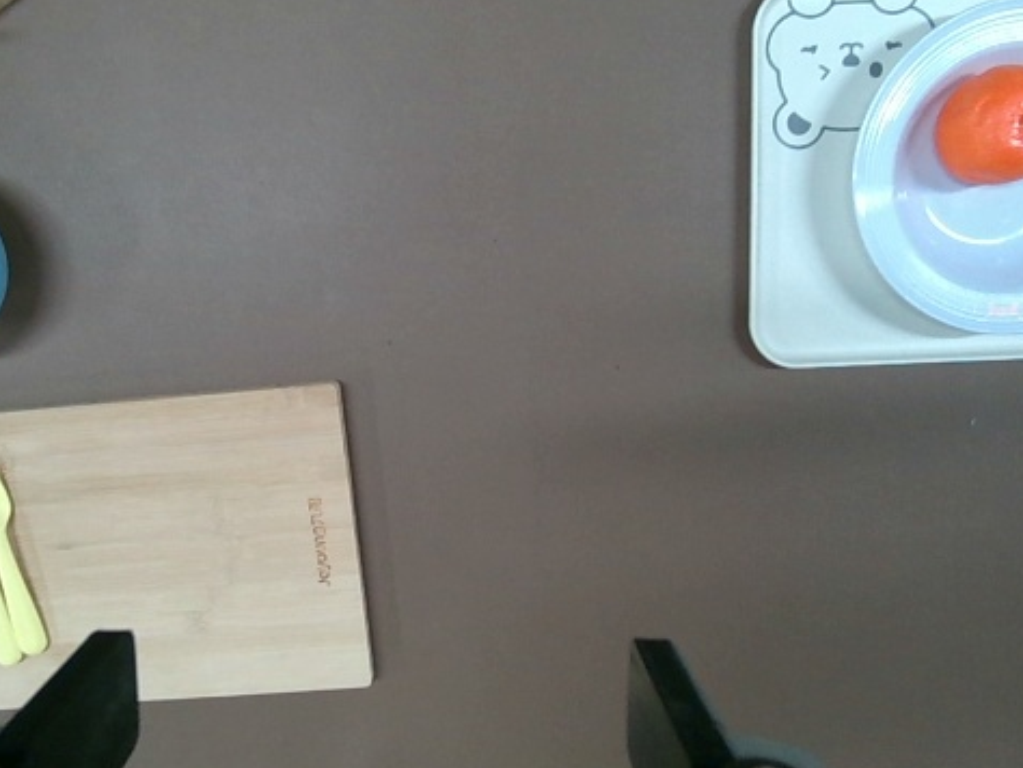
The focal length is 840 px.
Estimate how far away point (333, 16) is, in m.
0.583
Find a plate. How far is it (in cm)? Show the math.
Location: (1021, 253)
Edges: (986, 3), (986, 331)
Apparent size = 331 - 3 = 328 px
Physical size ~ 22.4 cm
Distance from the camera = focal length * physical size / apparent size = 840 * 22.4 / 328 = 57.4 cm
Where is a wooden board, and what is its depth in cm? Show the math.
Location: (182, 520)
Edges: (125, 401), (152, 698)
Apparent size = sqrt((152 - 125)**2 + (698 - 401)**2) = 298 px
Physical size ~ 23.7 cm
Distance from the camera = focal length * physical size / apparent size = 840 * 23.7 / 298 = 66.8 cm
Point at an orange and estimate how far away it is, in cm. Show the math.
Location: (1006, 121)
Edges: (987, 72), (1022, 178)
Apparent size = sqrt((1022 - 987)**2 + (178 - 72)**2) = 112 px
Physical size ~ 7.4 cm
Distance from the camera = focal length * physical size / apparent size = 840 * 7.4 / 112 = 55.5 cm
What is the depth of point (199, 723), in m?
0.668
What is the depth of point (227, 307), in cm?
61.7
